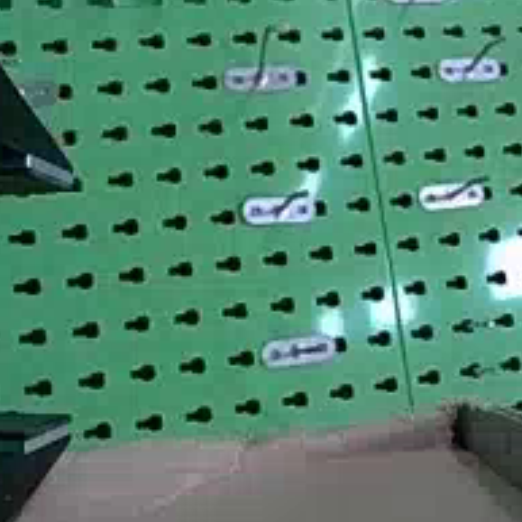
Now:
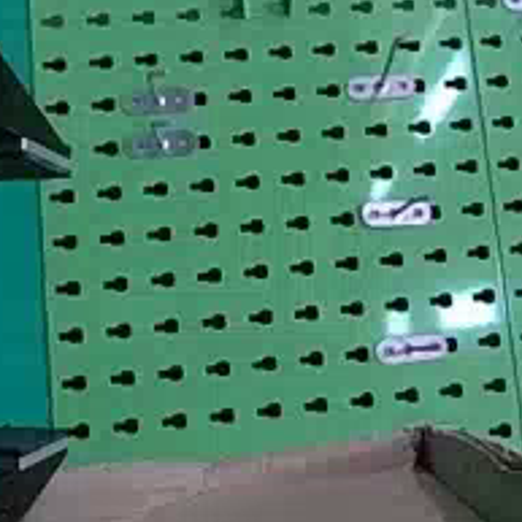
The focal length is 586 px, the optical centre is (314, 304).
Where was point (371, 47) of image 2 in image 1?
[250, 38]
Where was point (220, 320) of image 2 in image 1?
[92, 328]
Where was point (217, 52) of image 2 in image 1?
[84, 42]
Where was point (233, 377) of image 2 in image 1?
[108, 389]
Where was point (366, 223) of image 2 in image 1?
[248, 220]
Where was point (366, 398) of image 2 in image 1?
[252, 405]
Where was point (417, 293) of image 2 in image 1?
[304, 293]
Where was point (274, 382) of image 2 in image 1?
[153, 393]
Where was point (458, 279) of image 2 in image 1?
[345, 277]
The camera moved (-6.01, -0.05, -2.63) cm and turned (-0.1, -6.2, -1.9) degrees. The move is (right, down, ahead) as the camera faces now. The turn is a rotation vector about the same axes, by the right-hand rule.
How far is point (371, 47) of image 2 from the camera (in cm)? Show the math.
Same point in image 1: (250, 38)
Lens distortion: small
Corrected for the turn = (250, 38) rotated by (0.1, 6.2, 1.9) degrees = (322, 37)
Disparity in x = 322 - 371 = -49 px
Pixels from centre = 322 - 314 = 8 px
Depth = (focal length * move right - pixels from centre * move ahead) / disparity = (586 * (-6.01) - 8 * (-2.63)) / (-49) = (-3521.86 - (-21.04)) / (-49) = -3500.82 / (-49) = 71.4 cm
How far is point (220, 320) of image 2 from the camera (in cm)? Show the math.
Same point in image 1: (92, 328)
Lens distortion: small
Corrected for the turn = (92, 328) rotated by (0.1, 6.2, 1.9) degrees = (161, 320)
Disparity in x = 161 - 220 = -59 px
Pixels from centre = 161 - 314 = -153 px
Depth = (focal length * move right - pixels from centre * move ahead) / disparity = (586 * (-6.01) - (-153) * (-2.63)) / (-59) = (-3521.86 - 402.39) / (-59) = -3924.25 / (-59) = 66.5 cm
